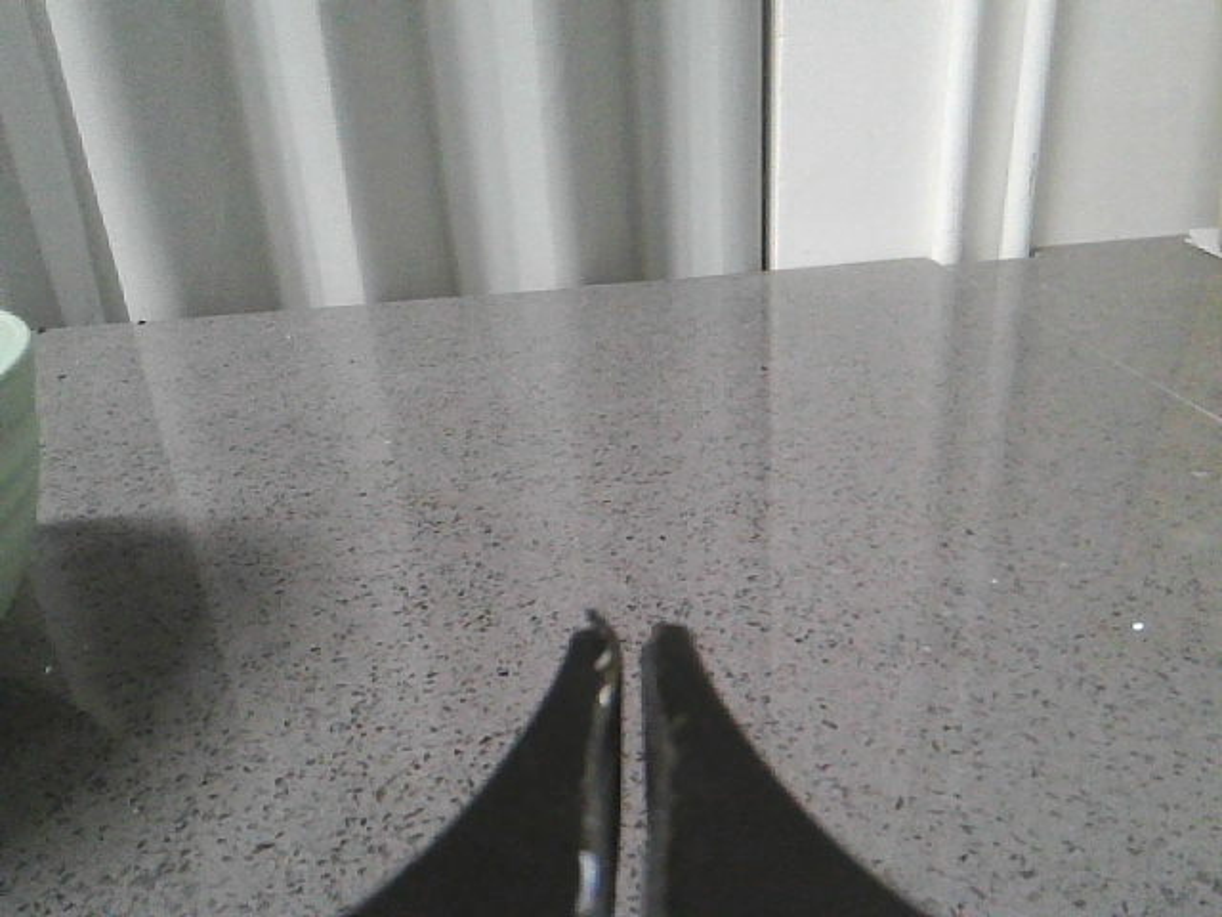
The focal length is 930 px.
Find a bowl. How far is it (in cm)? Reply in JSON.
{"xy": [12, 459], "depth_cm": 23.8}
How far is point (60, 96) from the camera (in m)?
0.600
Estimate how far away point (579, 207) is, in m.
0.645
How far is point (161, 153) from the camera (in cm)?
61.5
